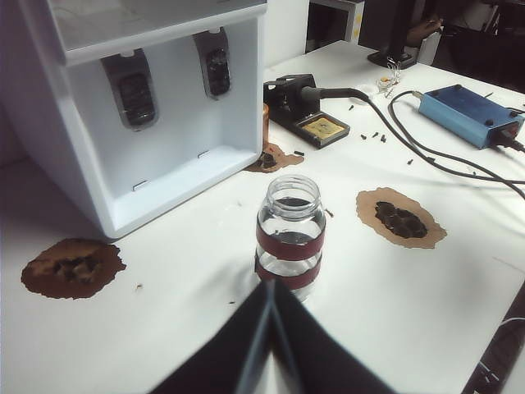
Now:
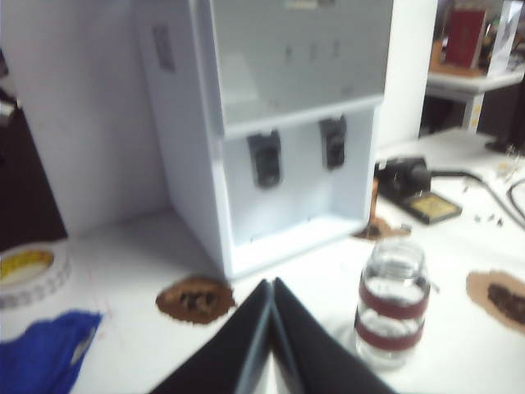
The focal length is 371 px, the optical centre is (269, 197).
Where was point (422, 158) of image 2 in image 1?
[310, 76]
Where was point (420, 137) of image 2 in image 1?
[307, 52]
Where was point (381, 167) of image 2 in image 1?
[270, 88]
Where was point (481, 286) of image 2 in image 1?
[369, 207]
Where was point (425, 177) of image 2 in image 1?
[314, 97]
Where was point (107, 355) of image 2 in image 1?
out of view
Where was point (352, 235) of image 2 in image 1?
[246, 168]
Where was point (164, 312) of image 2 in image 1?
[34, 291]
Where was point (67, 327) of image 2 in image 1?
out of view
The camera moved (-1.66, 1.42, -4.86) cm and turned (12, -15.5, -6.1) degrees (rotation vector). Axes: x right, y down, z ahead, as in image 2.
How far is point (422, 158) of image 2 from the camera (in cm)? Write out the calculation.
Match in image 1: (310, 76)
Lens distortion: small
With the camera's turn undone = (310, 76) rotated by (-12, 15.5, 6.1) degrees = (422, 163)
Disparity in y = 163 - 158 = 5 px, too small to triangulate
Depth by eye ~ 62.7 cm
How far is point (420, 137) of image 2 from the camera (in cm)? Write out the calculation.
Match in image 1: (307, 52)
Lens distortion: small
With the camera's turn undone = (307, 52) rotated by (-12, 15.5, 6.1) degrees = (420, 140)
Disparity in y = 140 - 137 = 3 px, too small to triangulate
Depth by eye ~ 90.5 cm
